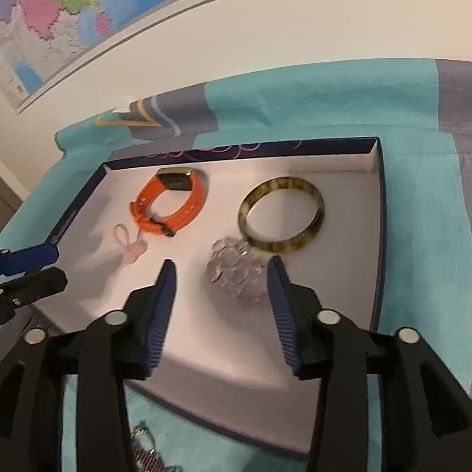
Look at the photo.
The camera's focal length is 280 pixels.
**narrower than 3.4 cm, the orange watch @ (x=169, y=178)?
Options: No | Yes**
No

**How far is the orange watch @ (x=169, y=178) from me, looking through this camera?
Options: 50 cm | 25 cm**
25 cm

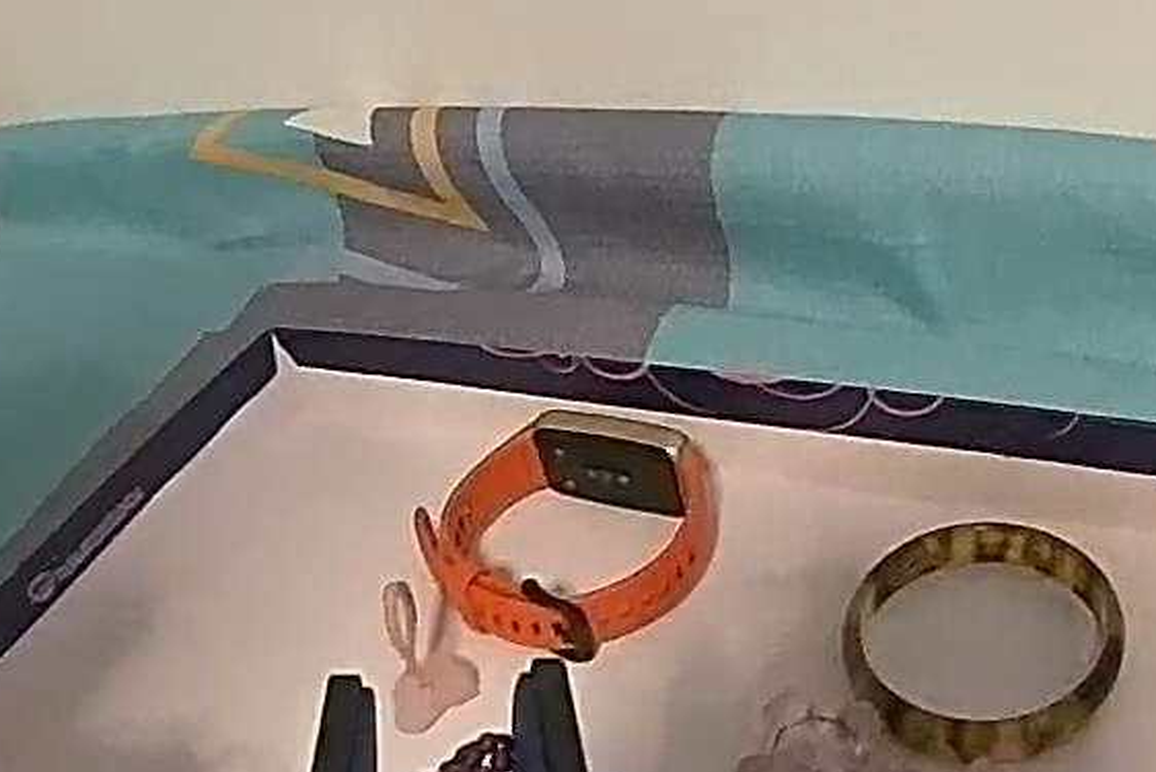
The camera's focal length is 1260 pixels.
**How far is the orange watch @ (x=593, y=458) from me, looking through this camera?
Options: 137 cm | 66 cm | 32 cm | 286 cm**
32 cm

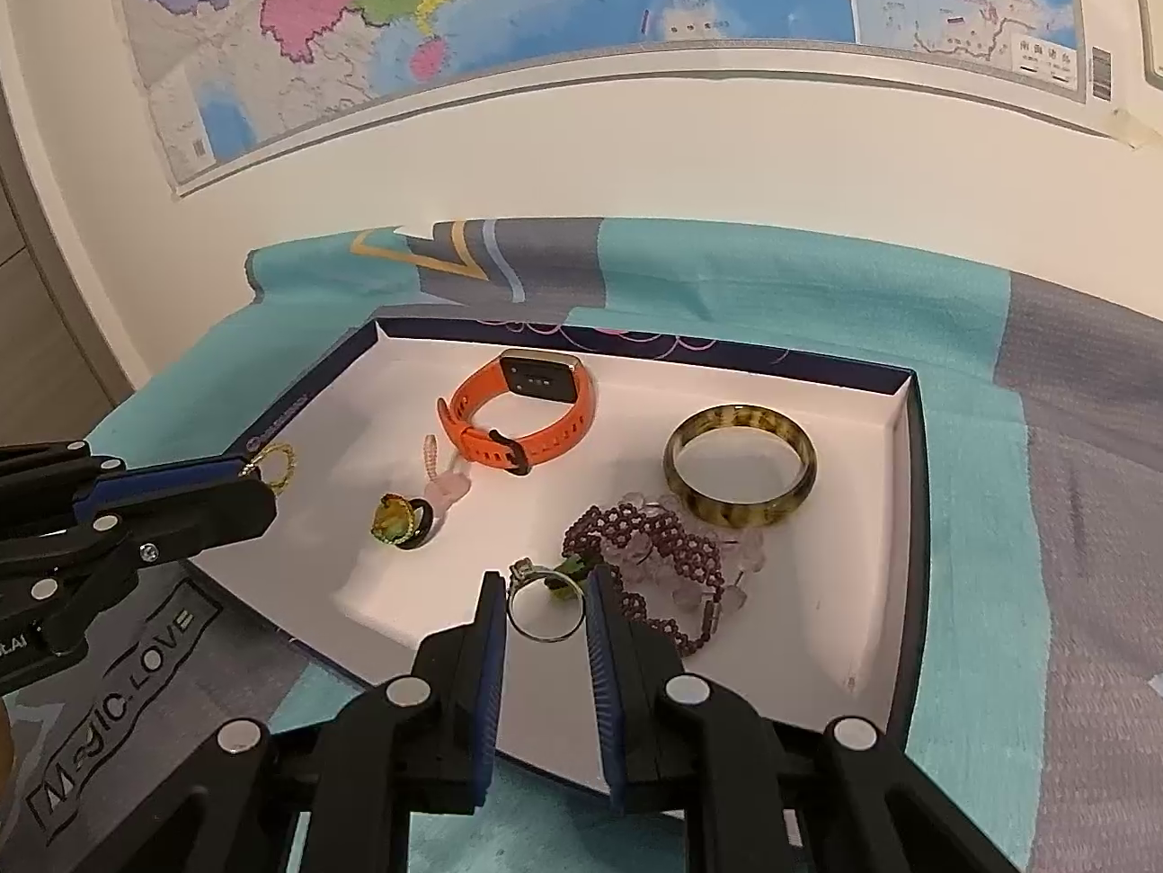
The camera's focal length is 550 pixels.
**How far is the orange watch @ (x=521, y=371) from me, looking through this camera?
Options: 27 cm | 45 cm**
27 cm

